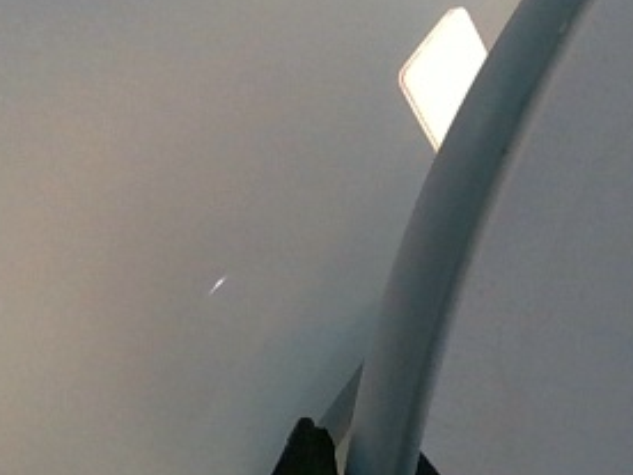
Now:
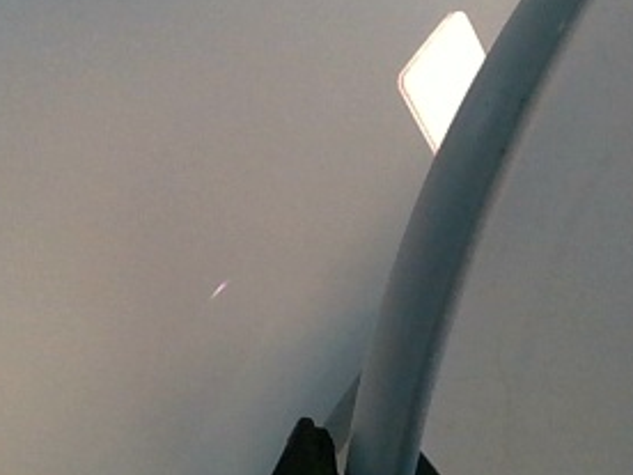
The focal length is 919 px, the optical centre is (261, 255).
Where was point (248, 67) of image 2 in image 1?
[245, 60]
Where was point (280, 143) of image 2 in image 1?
[278, 136]
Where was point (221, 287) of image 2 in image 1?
[218, 281]
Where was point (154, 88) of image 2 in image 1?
[151, 81]
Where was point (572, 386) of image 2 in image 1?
[569, 375]
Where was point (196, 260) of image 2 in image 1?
[193, 254]
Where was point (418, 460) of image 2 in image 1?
on the gripper
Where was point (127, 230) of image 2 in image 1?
[124, 224]
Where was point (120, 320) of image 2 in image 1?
[117, 314]
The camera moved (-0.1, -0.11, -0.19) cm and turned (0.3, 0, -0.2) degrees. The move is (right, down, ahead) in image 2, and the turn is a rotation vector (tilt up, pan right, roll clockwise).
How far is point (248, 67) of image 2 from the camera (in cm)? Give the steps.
Same point in image 1: (245, 60)
Lens distortion: small
Without the rotation = (245, 60) rotated by (-0.3, 0, 0.2) degrees = (246, 65)
Parallax in x = 246 - 248 = -2 px, too small to triangulate
Estimated depth: about 45.8 cm
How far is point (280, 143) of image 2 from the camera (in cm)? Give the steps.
Same point in image 1: (278, 136)
Lens distortion: small
Without the rotation = (278, 136) rotated by (-0.3, 0, 0.2) degrees = (278, 141)
Parallax in x = 278 - 280 = -2 px, too small to triangulate
Estimated depth: about 47.1 cm
